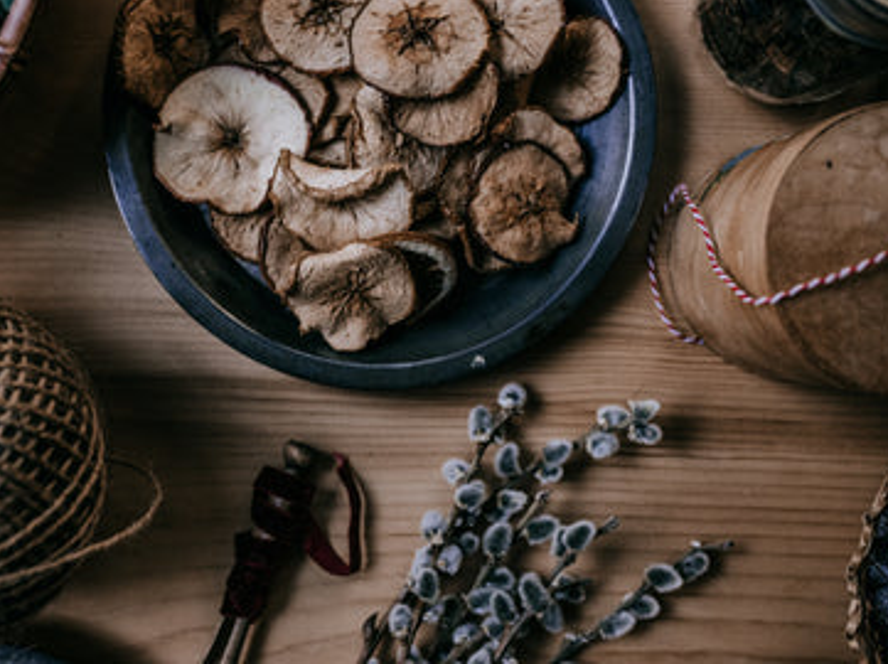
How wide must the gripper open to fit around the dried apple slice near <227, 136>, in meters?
about 0.060 m
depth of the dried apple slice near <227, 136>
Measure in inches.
about 19.2 in
